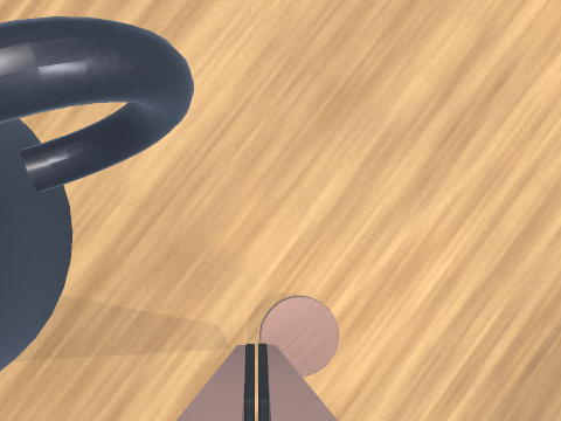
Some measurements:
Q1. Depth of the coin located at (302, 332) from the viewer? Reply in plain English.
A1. The depth is 15.6 centimeters.

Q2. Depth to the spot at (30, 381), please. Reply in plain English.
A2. Close to 14.7 centimeters.

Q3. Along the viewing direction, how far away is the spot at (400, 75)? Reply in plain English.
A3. About 16.3 centimeters from the camera.

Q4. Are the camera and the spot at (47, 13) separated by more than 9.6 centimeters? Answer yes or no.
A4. yes

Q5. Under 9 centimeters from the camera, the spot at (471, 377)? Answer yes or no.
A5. no

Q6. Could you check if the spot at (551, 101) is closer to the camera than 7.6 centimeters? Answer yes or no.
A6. no

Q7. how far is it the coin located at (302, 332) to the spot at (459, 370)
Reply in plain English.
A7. ~4.8 centimeters

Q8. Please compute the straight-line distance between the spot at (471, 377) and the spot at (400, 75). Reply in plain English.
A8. That's roughly 8.9 centimeters.

